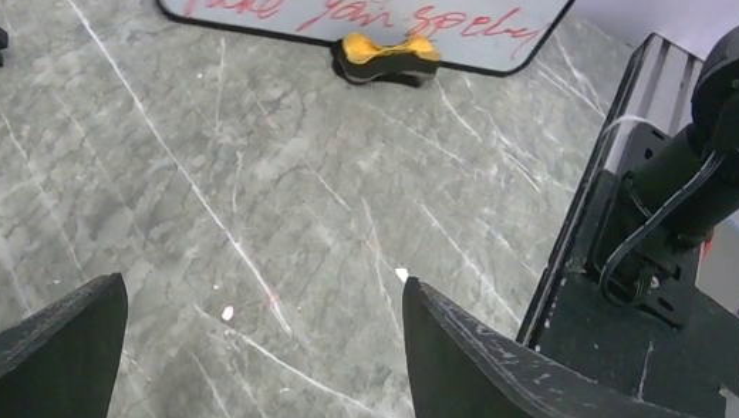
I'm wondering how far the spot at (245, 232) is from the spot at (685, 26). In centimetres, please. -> Best guess: 55.8 centimetres.
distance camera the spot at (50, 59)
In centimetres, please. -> Roughly 35.0 centimetres.
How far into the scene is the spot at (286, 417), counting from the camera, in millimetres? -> The spot at (286, 417) sits about 276 millimetres away.
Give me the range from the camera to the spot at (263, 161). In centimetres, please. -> 36.6 centimetres, roughly.
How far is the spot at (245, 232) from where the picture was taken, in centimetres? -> About 32.9 centimetres.
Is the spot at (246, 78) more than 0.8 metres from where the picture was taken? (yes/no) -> no
